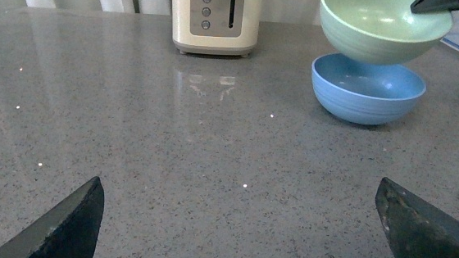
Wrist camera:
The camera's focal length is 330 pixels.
[request] Measure how far the green bowl at pixel (374, 17) is from the gripper's fingertips.
[A] 36.3 inches [B] 75.6 inches [C] 157.4 inches [D] 17.4 inches
[reply] [D]
